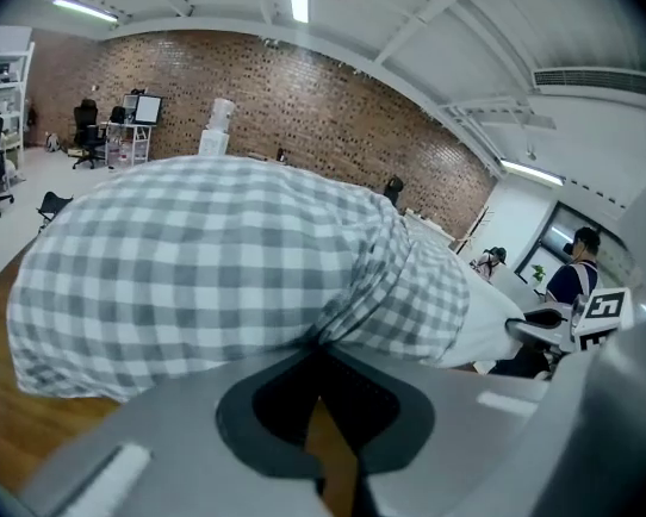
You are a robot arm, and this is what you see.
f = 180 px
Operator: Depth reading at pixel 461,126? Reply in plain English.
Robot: Along the camera's viewing axis, pixel 461,126 is 2.72 meters out.
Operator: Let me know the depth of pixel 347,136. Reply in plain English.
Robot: Relative to the camera, pixel 347,136 sits at a depth of 2.73 meters.
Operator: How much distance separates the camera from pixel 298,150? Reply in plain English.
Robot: The depth of pixel 298,150 is 2.75 meters.
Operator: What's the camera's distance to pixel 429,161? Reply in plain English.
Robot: Pixel 429,161 is at a depth of 3.14 meters.
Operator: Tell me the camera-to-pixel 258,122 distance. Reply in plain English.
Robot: Looking through the camera, pixel 258,122 is about 2.41 meters away.
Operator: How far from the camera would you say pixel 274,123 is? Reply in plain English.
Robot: The camera sees pixel 274,123 at a depth of 2.46 meters.
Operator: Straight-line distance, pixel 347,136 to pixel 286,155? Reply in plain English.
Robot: The segment joining pixel 347,136 and pixel 286,155 has a length of 1.08 meters.
